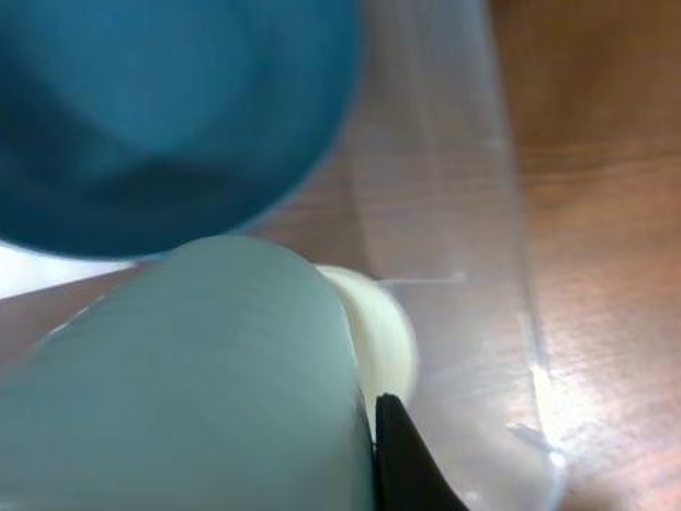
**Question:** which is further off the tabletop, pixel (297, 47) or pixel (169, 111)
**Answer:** pixel (297, 47)

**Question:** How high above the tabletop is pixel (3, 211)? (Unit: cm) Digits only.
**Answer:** 6.4

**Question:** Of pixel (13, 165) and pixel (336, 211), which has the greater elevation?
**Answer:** pixel (13, 165)

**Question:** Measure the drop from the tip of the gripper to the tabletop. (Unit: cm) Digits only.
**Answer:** 19.7

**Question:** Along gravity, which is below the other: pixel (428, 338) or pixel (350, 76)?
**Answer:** pixel (428, 338)

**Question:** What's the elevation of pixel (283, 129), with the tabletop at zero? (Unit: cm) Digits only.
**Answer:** 5.0

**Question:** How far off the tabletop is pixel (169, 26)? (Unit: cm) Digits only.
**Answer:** 3.1

